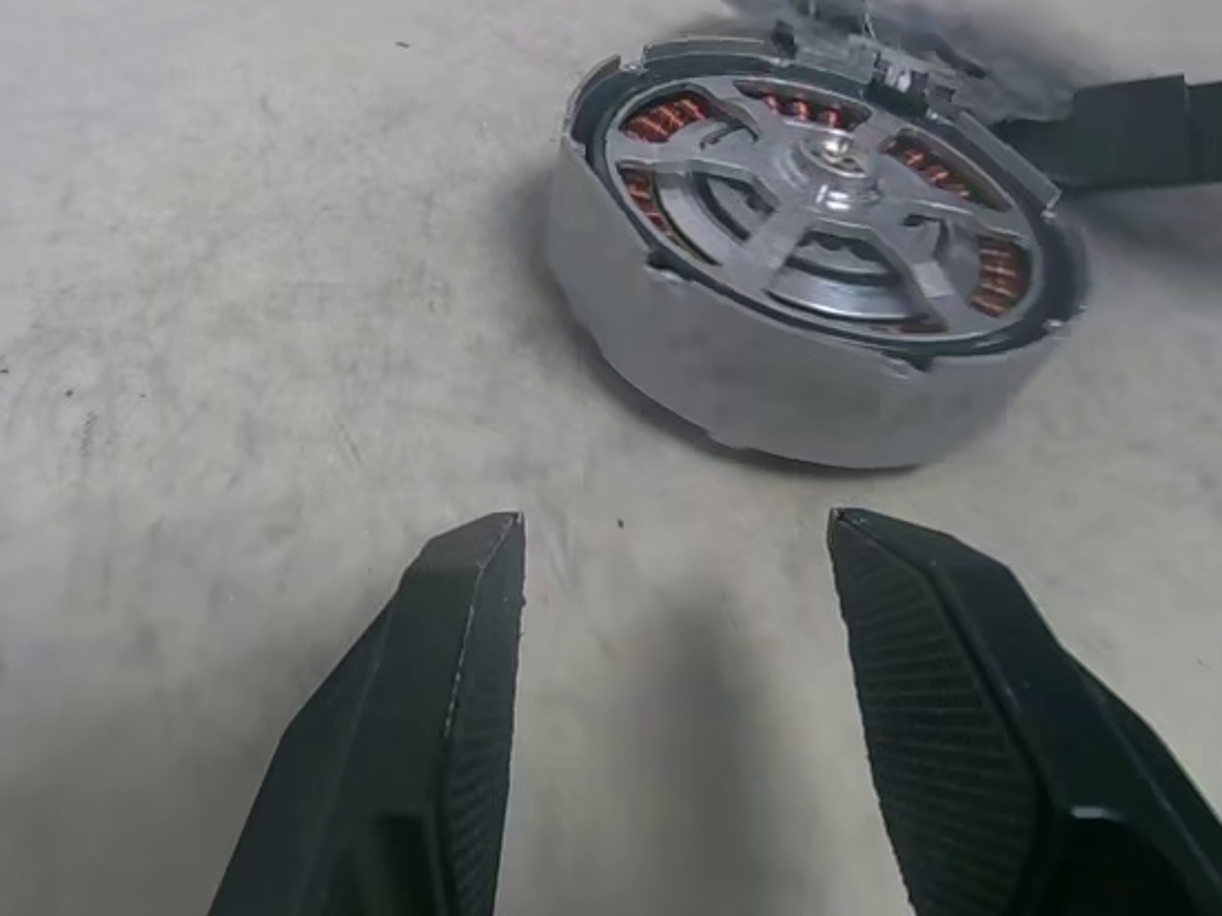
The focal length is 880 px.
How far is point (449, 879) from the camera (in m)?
0.065
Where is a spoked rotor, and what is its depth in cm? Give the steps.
Pixel: (826, 174)
Endpoints: (606, 126), (1041, 292)
Size in the image = √((1041 - 606)² + (292 - 126)²) = 466 px
True size ≈ 7.5 cm
Depth = focal length × true size / size in the image = 880 × 7.5 / 466 = 14.2 cm
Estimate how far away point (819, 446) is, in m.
0.132
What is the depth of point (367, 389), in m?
0.135
